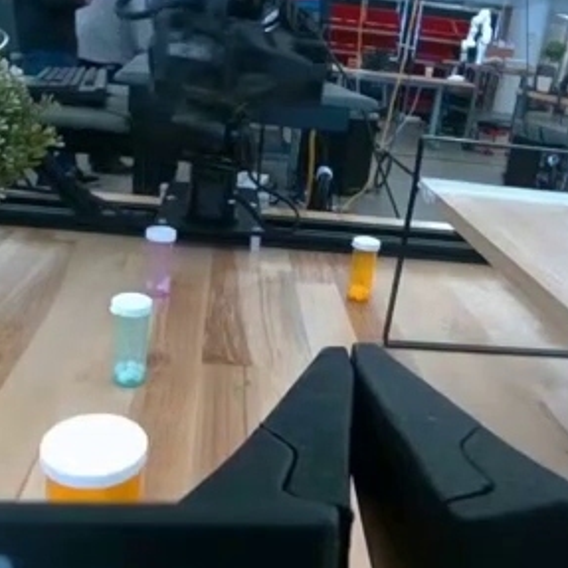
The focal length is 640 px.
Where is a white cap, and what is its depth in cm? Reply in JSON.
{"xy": [94, 448], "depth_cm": 27.3}
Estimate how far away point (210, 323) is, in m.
0.55
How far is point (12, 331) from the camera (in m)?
0.50
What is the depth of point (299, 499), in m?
0.06
